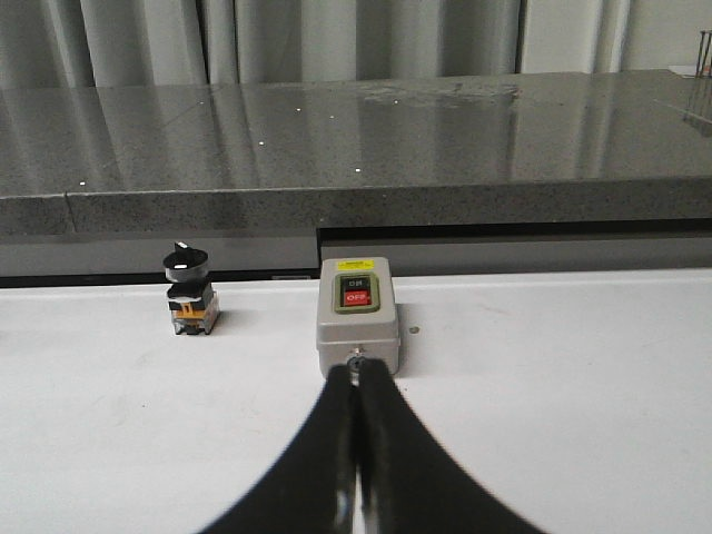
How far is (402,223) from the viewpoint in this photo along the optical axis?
0.501 meters

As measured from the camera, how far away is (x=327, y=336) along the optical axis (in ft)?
1.246

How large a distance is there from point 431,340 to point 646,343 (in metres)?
0.165

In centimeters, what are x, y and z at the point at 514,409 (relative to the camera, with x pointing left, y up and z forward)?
(-10.8, -10.4, 36.7)

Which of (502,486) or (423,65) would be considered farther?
(423,65)

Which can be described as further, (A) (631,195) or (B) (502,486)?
(A) (631,195)

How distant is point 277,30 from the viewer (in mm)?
1065

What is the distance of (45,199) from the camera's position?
1.625 ft

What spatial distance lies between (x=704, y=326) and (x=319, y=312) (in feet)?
1.027

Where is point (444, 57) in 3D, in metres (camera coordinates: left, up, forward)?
(-0.180, 0.384, 1.076)

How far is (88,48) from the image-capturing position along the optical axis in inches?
41.85

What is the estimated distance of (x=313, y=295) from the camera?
51.1 cm

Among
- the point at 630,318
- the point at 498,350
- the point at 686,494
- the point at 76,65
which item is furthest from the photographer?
the point at 76,65

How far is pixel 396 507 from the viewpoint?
0.212 feet

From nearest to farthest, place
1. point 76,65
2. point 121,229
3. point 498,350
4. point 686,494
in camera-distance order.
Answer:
point 686,494 < point 498,350 < point 121,229 < point 76,65

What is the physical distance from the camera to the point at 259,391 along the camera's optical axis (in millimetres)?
393

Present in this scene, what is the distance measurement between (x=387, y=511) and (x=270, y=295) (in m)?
0.456

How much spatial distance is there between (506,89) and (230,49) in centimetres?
51.7

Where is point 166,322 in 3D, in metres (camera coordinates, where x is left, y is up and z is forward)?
(0.161, -0.059, 0.477)

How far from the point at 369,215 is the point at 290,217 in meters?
0.072

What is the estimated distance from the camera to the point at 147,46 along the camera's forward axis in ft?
3.486

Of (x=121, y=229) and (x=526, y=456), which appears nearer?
(x=526, y=456)

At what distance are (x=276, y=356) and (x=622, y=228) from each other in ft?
1.116
